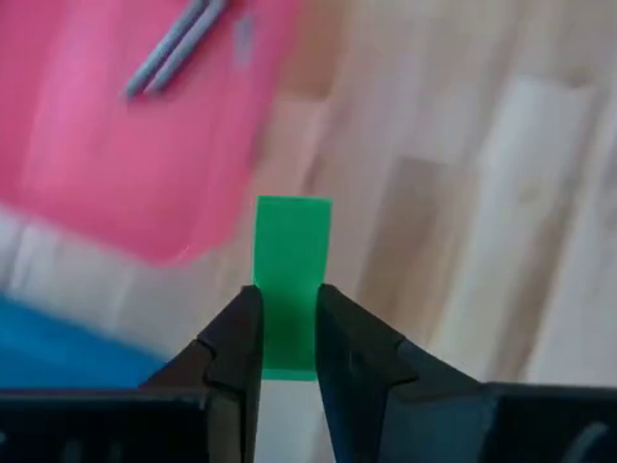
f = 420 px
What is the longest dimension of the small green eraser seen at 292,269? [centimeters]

around 4.4 cm

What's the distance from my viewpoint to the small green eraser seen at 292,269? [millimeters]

around 99 mm

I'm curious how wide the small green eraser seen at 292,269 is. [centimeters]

around 1.5 cm

